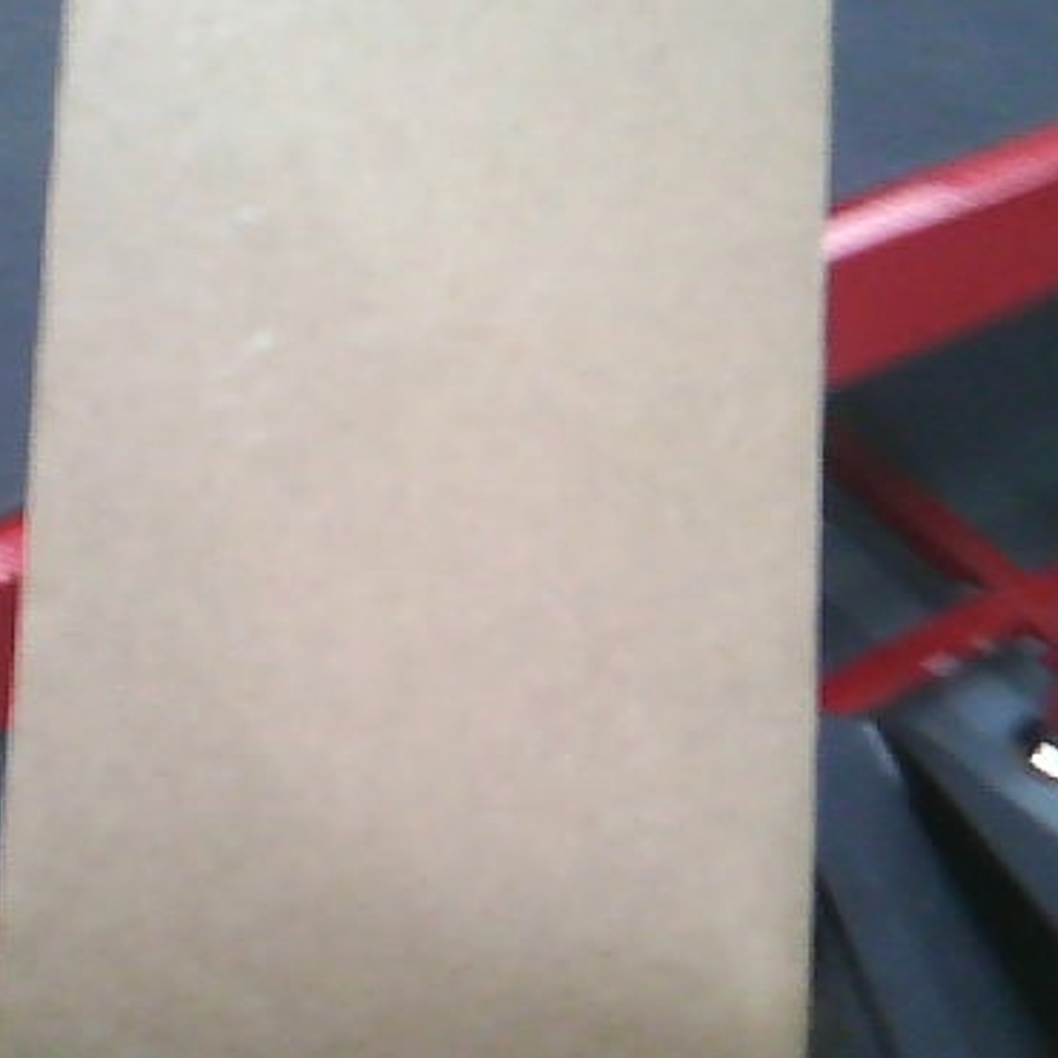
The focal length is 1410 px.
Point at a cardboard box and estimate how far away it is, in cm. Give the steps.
Location: (411, 451)
Edge pixels: (32, 470), (818, 487)
Apparent size = √((818 − 32)² + (487 − 470)²) = 786 px
Real size ≈ 4.7 cm
Distance = focal length × real size / apparent size = 1410 × 4.7 / 786 = 8.4 cm
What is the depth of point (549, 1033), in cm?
7.9
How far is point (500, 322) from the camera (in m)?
0.084
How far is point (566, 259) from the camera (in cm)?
8.5
